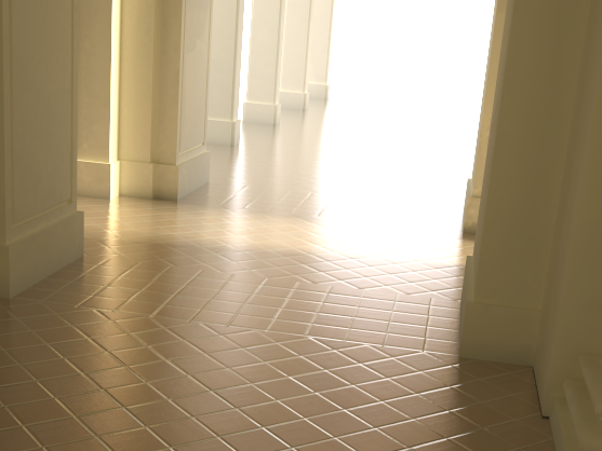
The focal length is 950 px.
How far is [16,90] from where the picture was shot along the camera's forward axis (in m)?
7.33

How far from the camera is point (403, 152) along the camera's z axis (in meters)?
17.8

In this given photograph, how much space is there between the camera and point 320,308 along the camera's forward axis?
781cm

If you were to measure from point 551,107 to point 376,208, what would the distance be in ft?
19.1

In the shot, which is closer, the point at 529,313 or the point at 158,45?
the point at 529,313

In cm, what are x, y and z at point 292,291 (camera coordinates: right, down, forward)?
(-7, 58, 821)

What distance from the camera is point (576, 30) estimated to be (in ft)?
20.9

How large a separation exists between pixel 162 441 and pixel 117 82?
7072mm

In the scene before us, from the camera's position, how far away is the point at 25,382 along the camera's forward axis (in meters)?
5.80

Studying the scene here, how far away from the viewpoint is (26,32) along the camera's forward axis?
24.3ft

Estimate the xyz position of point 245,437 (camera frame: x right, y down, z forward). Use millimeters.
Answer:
(-312, 1201, 5270)

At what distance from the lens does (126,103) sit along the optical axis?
11566 mm

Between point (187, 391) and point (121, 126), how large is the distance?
636 centimetres

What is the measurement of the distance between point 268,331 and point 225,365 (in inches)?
32.1

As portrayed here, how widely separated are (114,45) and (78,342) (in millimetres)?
5517

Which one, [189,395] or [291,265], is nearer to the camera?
[189,395]

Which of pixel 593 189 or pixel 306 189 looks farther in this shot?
pixel 306 189

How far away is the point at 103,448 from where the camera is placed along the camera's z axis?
500 centimetres

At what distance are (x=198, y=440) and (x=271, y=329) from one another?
205 cm

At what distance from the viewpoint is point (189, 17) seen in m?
11.7

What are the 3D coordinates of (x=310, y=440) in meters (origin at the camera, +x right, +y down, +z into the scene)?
(0.06, 1.23, 5.29)

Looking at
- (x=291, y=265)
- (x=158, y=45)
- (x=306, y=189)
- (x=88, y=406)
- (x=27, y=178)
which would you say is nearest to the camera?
(x=88, y=406)

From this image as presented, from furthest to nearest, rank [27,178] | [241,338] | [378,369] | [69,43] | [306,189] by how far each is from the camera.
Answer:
1. [306,189]
2. [69,43]
3. [27,178]
4. [241,338]
5. [378,369]
